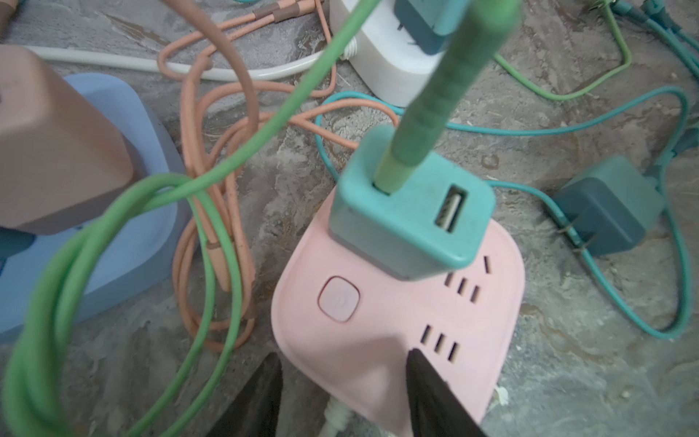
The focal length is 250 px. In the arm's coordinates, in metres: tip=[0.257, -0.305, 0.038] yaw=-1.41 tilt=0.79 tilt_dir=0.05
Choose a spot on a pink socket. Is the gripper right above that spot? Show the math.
Pink socket: at (377, 321)
Where the gripper would land: (341, 365)
Offset right in the image ≈ 0.015 m
Offset up in the image ≈ 0.015 m
Image right, in the arm's axes = (cos(yaw), sin(yaw)) = (cos(-1.41), sin(-1.41)) = (0.160, -0.987)
Image up, in the arm's axes = (-sin(yaw), cos(yaw)) = (0.987, 0.160)
Move = offset right × image right + offset up × image up = 0.015 × (0.160, -0.987) + 0.015 × (0.987, 0.160) = (0.017, -0.012) m
Goal = tip + move = (0.257, -0.305) + (0.017, -0.012) = (0.274, -0.317) m
Length of the move = √(0.017² + (-0.012)²) = 0.021 m
Lined up (within 0.02 m)? 0.021 ≥ 0.02, so no
